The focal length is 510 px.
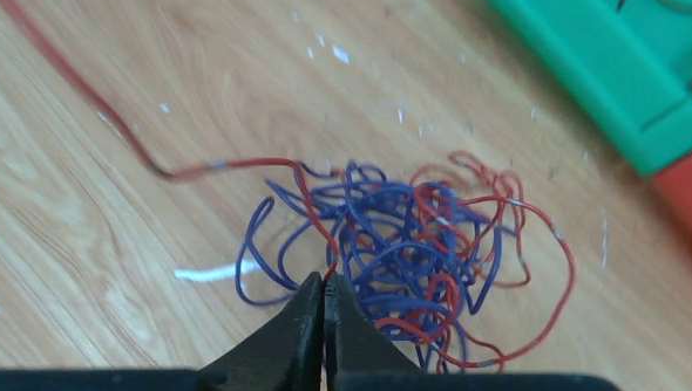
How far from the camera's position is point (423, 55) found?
227mm

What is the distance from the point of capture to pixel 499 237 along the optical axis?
208 mm

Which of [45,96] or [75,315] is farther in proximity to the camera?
[45,96]

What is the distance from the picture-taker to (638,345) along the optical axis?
0.200 metres

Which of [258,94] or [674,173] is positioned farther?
[258,94]

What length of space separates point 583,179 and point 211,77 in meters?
0.166

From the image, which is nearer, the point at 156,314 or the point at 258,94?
the point at 156,314

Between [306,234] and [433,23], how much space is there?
112 mm

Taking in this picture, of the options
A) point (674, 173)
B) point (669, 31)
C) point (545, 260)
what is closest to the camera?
point (674, 173)

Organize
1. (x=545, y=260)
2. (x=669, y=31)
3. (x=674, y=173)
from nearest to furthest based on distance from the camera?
1. (x=674, y=173)
2. (x=545, y=260)
3. (x=669, y=31)

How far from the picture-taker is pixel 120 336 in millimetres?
191

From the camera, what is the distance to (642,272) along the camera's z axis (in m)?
0.208

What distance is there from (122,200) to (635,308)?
215 mm

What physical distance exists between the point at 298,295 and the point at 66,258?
4.87 inches

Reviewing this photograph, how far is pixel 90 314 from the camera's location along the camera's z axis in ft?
0.633

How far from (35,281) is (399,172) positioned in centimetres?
15.1

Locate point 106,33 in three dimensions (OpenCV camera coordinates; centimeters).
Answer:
(-10.4, -7.0, 22.2)

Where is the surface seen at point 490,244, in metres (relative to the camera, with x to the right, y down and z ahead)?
(0.060, 0.020, 0.207)

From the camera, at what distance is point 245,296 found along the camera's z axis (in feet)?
0.648

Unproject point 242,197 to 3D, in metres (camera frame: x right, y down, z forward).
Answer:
(-0.042, 0.001, 0.207)

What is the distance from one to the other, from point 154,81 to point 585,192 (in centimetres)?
19.1

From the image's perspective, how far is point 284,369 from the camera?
3.08 inches

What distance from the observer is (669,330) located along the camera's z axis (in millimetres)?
203
